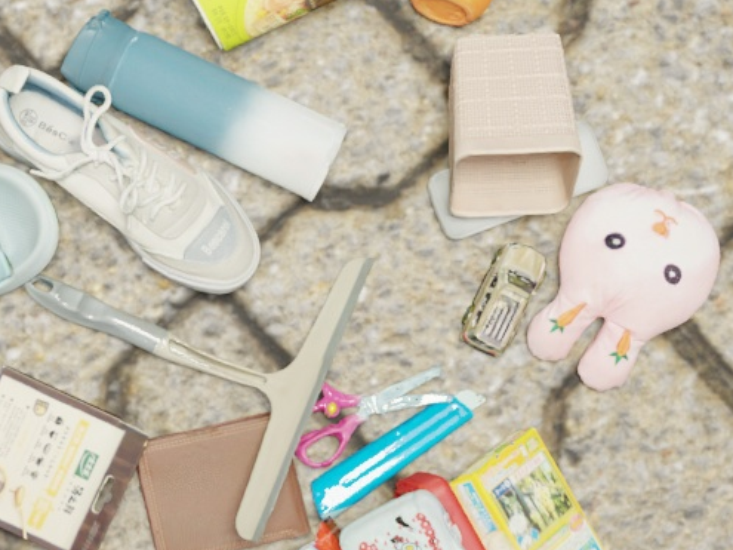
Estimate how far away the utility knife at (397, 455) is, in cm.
106.0
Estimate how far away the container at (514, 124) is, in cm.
101.1
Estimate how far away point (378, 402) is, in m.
1.05
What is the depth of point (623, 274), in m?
1.02
